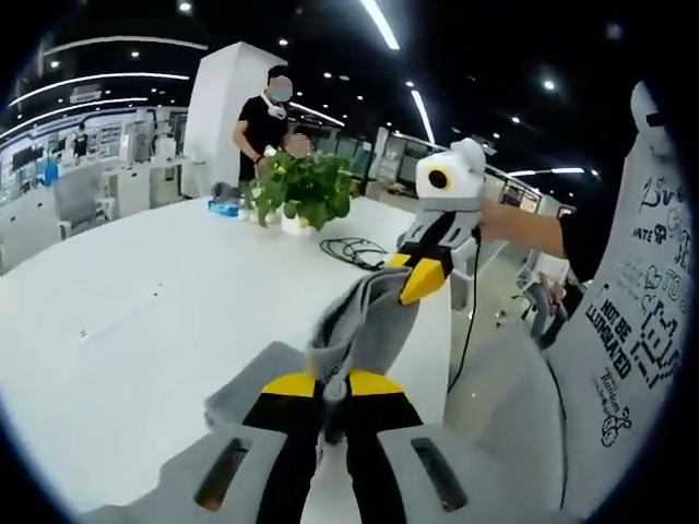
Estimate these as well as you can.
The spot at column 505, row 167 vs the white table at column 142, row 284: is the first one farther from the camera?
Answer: Yes
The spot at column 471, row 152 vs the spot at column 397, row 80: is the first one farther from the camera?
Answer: No
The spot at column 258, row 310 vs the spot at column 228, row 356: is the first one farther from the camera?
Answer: Yes
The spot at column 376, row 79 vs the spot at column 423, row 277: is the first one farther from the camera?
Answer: Yes
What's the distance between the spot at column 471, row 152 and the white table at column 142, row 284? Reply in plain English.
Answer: approx 0.649 m
